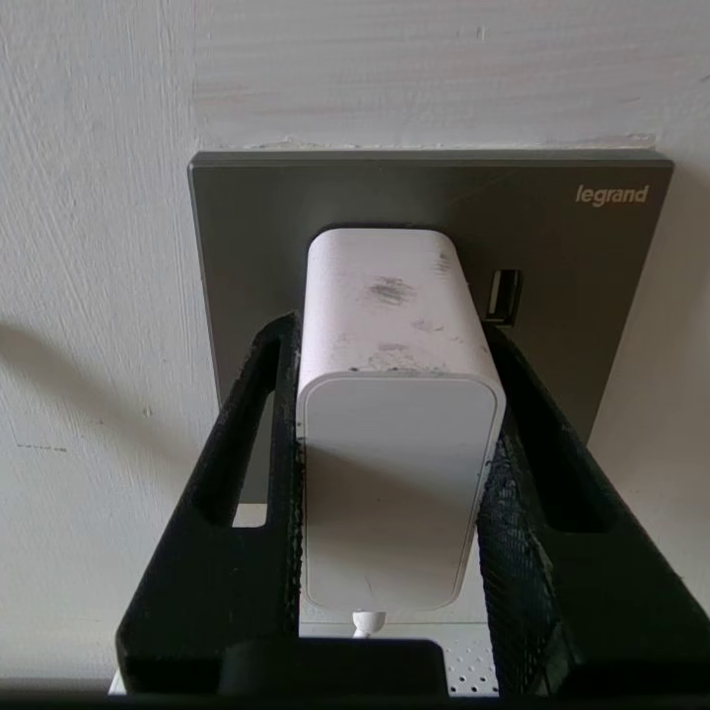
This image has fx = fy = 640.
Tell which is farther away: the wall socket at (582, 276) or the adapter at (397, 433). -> The wall socket.
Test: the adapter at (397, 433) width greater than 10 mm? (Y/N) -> Y.
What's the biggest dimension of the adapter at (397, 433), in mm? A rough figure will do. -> 71 mm.
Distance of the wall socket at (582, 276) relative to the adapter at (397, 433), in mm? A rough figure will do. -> 59 mm.
